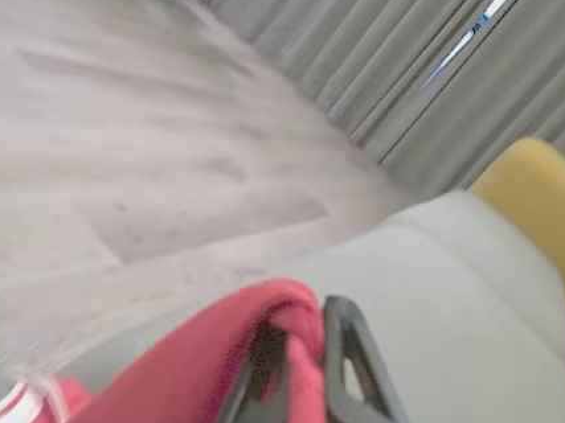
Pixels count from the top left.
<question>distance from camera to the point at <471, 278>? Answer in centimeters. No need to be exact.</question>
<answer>134 cm</answer>
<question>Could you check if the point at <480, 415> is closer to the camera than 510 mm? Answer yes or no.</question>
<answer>no</answer>
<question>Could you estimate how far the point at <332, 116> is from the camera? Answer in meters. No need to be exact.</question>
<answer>3.68 m</answer>
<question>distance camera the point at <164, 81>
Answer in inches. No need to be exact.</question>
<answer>91 in</answer>
